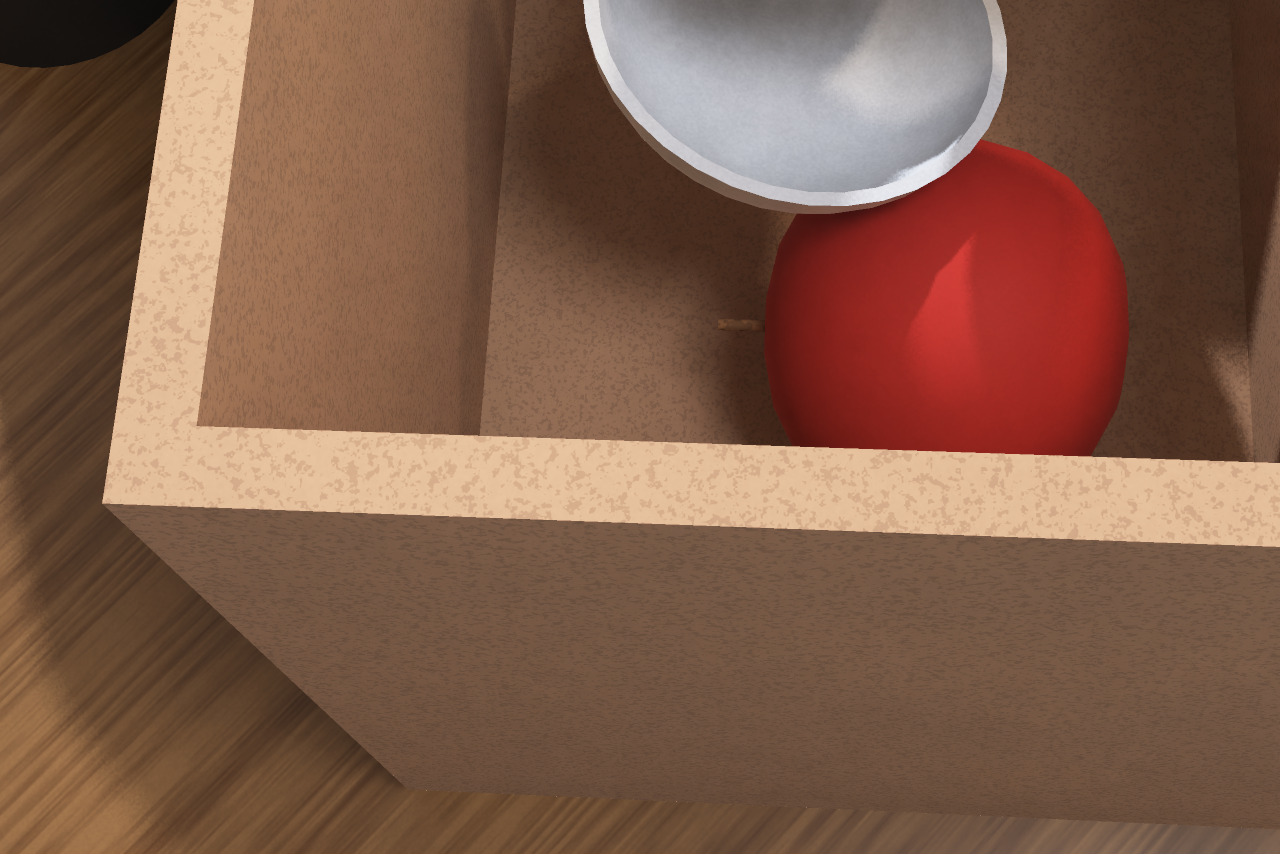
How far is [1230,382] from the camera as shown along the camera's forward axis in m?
0.452

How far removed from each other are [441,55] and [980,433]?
13.1cm

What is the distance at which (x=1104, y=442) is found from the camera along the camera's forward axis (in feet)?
1.471

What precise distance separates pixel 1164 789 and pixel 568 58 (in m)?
0.232

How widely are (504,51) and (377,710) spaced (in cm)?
19.7

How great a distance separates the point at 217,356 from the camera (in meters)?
0.236

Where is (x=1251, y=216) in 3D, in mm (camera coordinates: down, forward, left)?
(-50, 455, -144)

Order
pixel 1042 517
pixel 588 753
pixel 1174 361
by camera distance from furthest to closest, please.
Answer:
1. pixel 1174 361
2. pixel 588 753
3. pixel 1042 517

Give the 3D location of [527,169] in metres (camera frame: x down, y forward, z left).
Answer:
(-0.064, 0.479, 0.028)

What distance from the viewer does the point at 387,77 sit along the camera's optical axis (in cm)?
33.4

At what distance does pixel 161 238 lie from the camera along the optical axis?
0.775ft

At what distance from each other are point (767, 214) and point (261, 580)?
0.792ft

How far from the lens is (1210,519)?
0.218 metres

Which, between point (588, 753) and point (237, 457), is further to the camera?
point (588, 753)

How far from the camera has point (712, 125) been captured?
39.3 cm

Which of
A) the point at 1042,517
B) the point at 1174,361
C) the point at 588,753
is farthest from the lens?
the point at 1174,361

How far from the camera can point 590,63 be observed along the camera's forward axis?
0.488m

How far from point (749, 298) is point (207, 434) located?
0.252m

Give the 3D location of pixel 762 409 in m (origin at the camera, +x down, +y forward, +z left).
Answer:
(-0.004, 0.455, -0.029)

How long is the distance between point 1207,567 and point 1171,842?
21.4 cm

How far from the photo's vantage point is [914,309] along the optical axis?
0.376 meters

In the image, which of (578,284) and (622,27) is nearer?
(622,27)
